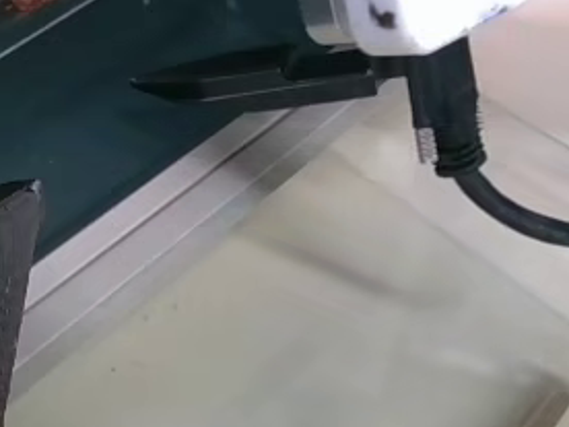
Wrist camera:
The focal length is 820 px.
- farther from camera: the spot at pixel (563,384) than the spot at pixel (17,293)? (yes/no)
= yes
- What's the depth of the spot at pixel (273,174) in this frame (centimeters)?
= 25.2
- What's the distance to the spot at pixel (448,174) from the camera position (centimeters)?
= 18.9
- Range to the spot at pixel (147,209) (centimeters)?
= 24.0
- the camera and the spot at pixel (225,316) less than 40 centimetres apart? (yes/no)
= yes
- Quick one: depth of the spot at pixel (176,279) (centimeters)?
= 23.6
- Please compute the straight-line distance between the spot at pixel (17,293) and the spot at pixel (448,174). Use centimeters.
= 11.8
